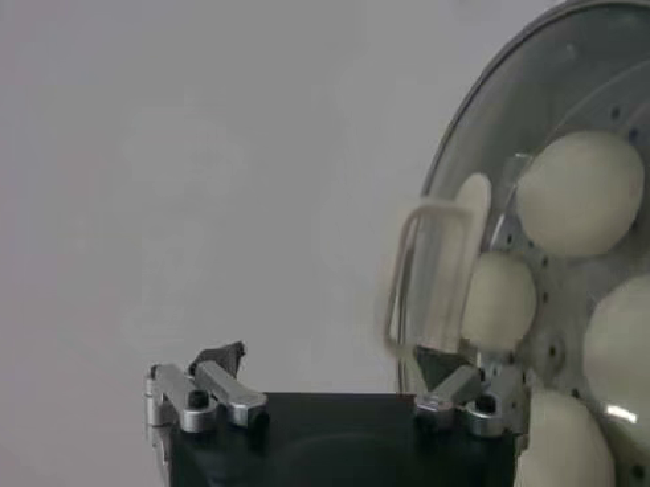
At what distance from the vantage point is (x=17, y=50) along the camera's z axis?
489 mm

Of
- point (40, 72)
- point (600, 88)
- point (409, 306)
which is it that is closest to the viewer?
point (600, 88)

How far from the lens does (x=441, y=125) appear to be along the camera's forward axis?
55.9cm

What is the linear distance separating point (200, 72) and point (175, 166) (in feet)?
0.376

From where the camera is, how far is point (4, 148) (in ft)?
1.620

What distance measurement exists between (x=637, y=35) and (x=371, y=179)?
330mm

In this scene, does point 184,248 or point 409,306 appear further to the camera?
point 184,248

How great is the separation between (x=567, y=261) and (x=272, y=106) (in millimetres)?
369

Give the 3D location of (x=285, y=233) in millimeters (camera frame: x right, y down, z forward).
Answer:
(-50, -12, 540)

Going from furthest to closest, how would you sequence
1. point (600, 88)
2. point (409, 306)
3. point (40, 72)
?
1. point (40, 72)
2. point (409, 306)
3. point (600, 88)

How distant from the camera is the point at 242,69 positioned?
517mm

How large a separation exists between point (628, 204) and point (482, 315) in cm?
11.0

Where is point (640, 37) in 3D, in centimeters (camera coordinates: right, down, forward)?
(17.3, -11.3, 24.3)

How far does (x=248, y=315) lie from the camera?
544mm

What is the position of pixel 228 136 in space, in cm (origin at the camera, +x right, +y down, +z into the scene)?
(-11.6, -12.7, 51.9)

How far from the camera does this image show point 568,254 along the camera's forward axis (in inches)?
11.24

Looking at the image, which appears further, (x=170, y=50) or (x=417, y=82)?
(x=417, y=82)

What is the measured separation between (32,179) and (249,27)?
31.3 cm

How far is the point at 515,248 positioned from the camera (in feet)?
1.138

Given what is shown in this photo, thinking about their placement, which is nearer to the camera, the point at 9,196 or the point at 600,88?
the point at 600,88

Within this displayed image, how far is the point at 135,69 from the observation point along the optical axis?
50.2 centimetres

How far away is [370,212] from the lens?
1.815 ft

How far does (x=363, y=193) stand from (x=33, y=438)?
510 mm
